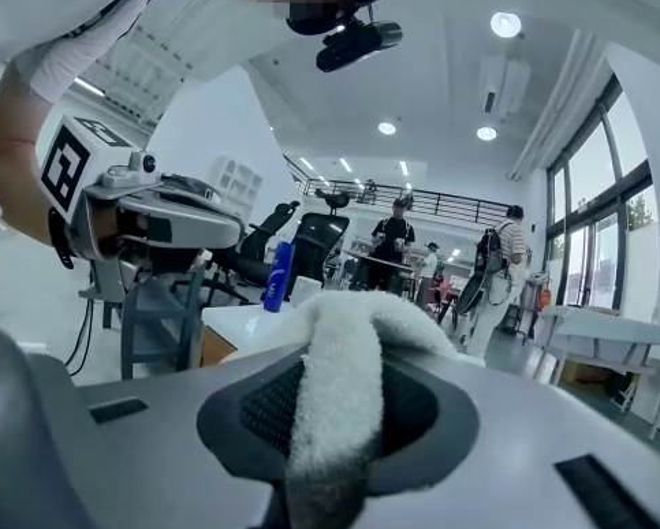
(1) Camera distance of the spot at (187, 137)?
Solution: 2.4 meters.
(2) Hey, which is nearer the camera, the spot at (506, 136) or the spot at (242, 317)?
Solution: The spot at (242, 317).
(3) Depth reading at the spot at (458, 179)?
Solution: 5.7 meters.
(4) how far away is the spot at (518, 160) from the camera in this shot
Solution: 4.0 meters.
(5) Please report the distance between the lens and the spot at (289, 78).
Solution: 5.0 meters.
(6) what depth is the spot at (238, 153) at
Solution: 3.6 meters.
